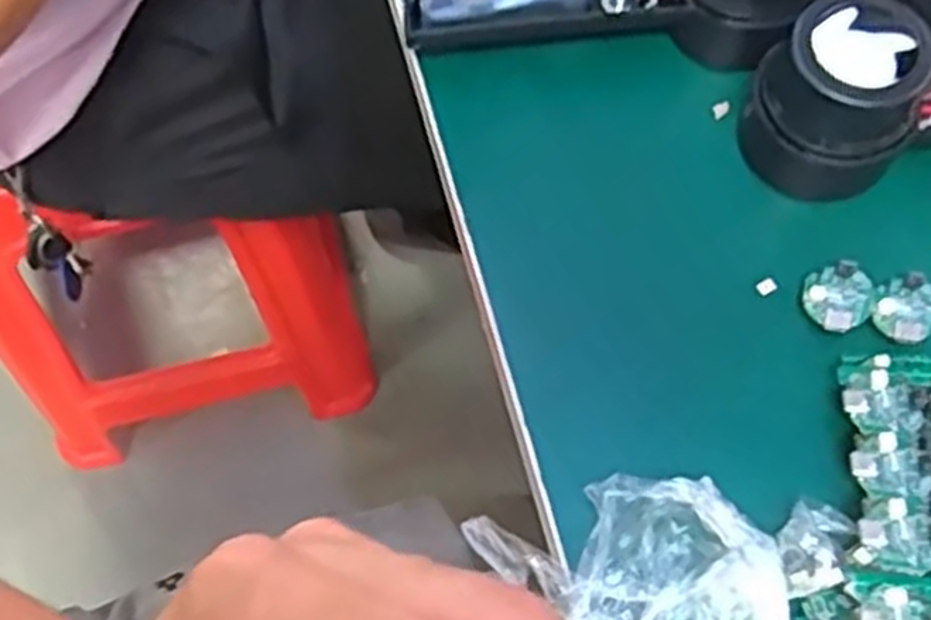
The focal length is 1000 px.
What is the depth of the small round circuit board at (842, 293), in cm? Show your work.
Edges: (799, 297), (875, 297)
Real size ≈ 2.7 cm
Size in pixels = 875 − 799 = 76 px
Depth = focal length × real size ÷ size in pixels = 1000 × 2.7 ÷ 76 = 35.5 cm
